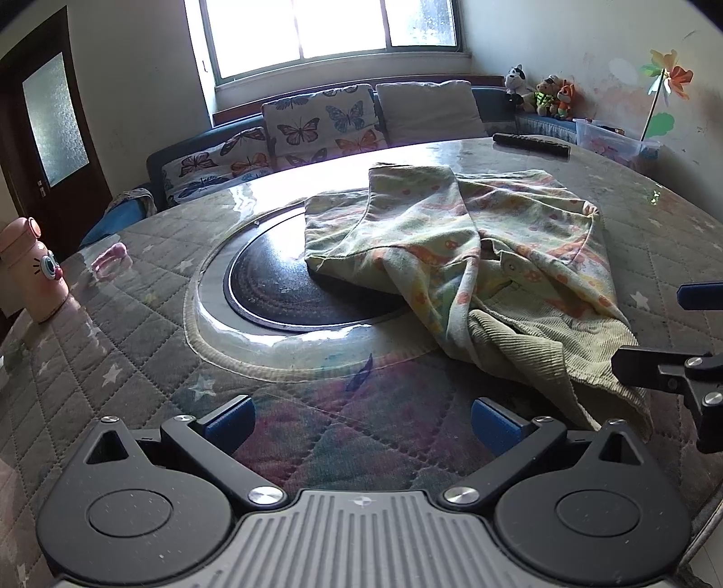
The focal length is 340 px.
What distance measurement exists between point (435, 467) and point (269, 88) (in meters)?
2.648

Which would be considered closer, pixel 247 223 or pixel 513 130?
pixel 247 223

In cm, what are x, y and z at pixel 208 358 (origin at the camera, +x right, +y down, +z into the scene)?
(-11.2, 3.1, 22.3)

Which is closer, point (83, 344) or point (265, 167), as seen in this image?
point (83, 344)

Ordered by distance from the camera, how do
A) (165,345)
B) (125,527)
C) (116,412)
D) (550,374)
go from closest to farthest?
(125,527) < (550,374) < (116,412) < (165,345)

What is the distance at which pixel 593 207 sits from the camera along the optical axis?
0.928ft

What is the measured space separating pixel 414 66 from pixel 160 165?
202.8cm

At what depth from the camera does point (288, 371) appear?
0.675 ft

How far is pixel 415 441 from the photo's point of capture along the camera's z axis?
6.22 inches

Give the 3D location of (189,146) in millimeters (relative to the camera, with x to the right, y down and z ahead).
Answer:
(-964, -928, 1503)

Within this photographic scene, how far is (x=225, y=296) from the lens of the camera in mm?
286

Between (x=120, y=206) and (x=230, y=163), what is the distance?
61.3 centimetres

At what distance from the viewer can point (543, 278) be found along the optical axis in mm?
211

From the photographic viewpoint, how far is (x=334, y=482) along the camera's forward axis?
5.76 inches

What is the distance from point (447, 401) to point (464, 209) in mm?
209

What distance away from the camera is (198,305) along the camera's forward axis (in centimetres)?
27.9

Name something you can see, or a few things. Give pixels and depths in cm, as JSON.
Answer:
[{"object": "dark inset hotplate", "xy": [280, 290], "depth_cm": 28.1}, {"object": "crumpled patterned jacket", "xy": [457, 253], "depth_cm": 23.1}, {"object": "round quilted table", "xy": [113, 362], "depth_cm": 23.1}]

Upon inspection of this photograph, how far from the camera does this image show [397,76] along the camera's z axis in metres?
2.156
